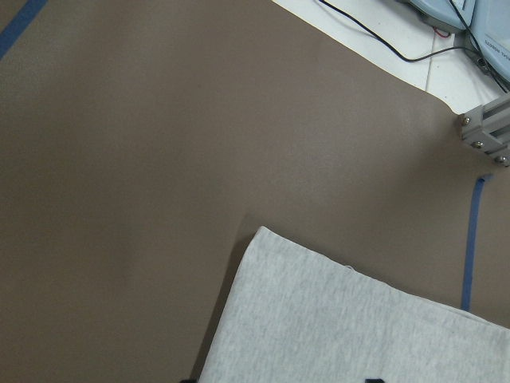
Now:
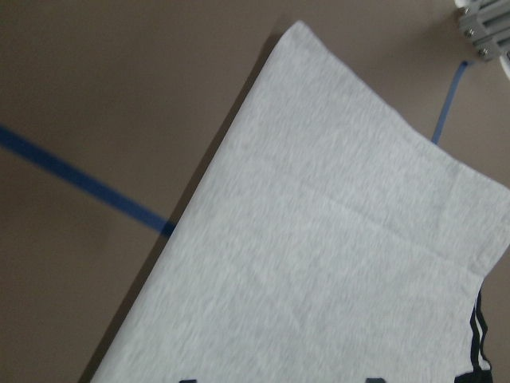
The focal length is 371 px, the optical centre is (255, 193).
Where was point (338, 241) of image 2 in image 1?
out of view
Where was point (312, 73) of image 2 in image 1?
[291, 280]
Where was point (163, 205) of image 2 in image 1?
out of view
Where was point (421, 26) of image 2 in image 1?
[417, 157]
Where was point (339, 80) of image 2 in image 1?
[327, 277]
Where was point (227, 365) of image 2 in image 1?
out of view
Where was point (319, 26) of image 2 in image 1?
[291, 214]
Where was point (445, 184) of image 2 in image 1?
[493, 346]
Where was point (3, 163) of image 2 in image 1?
out of view
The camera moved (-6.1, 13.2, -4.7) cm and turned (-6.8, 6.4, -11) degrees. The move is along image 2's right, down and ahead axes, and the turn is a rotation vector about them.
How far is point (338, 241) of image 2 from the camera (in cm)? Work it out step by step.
Same point in image 1: out of view, so can't triangulate
Depth by eye ~ 31.3 cm
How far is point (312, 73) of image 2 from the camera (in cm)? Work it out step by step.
Same point in image 1: (291, 280)
Lens distortion: small
Without the rotation = (291, 280) rotated by (6.8, -6.4, 11) degrees = (237, 236)
Shift in y = 236 - 73 = 163 px
Pixels from centre = 236 - 193 = 43 px
Depth = (focal length * move down - pixels from centre * move ahead) / shift = (371 * 13.2 - 43 * (-4.7)) / 163 = (4897.2 - (-202.1)) / 163 = 5099.3 / 163 = 31.3 cm
